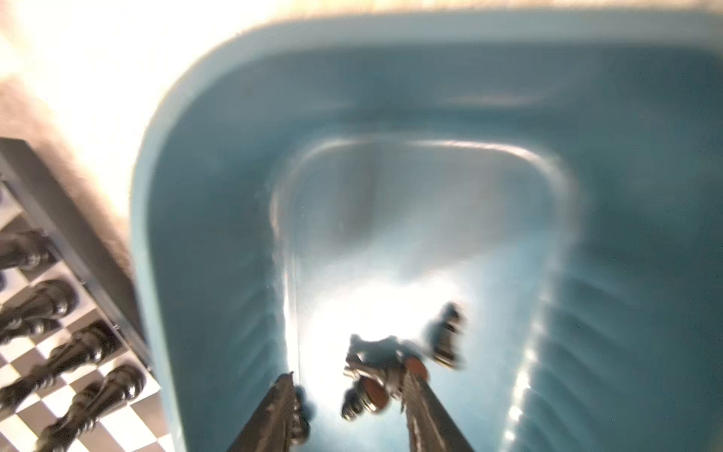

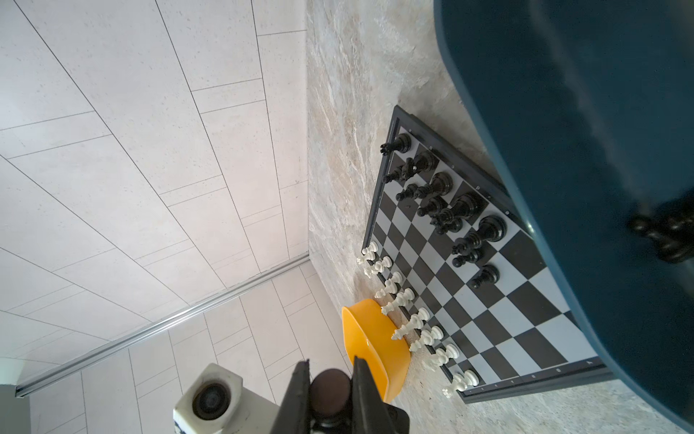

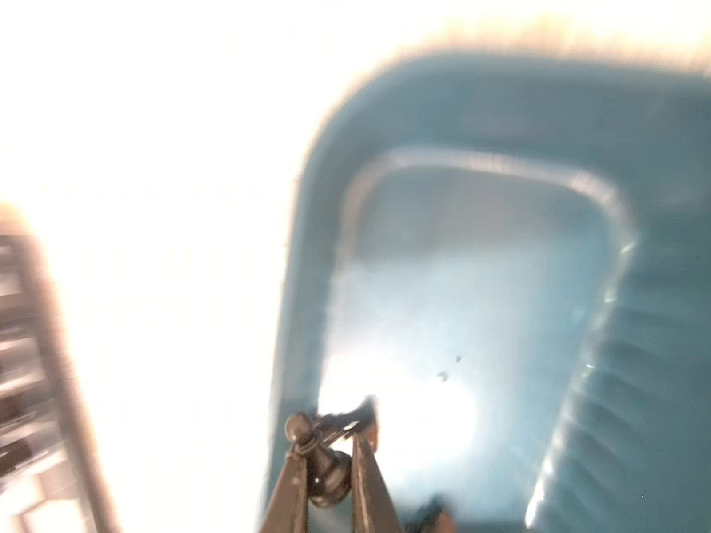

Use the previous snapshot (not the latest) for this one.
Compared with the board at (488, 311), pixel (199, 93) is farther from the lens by 17.7cm.
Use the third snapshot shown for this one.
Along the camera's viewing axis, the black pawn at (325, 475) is 7.2cm out.
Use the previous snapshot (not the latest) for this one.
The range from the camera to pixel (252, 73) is 42.7cm.
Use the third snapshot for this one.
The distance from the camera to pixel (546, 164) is 16.7cm.
